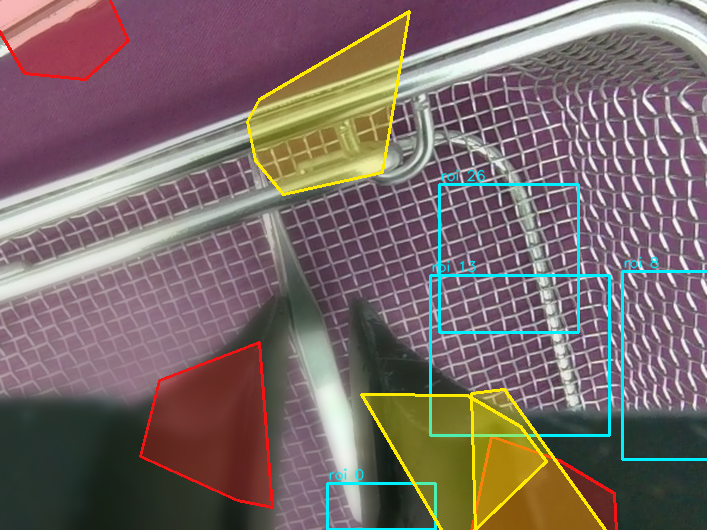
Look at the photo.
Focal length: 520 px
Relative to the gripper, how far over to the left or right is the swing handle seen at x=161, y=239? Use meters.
0.029 m left.

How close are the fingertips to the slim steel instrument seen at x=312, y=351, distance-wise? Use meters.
About 0.020 m.

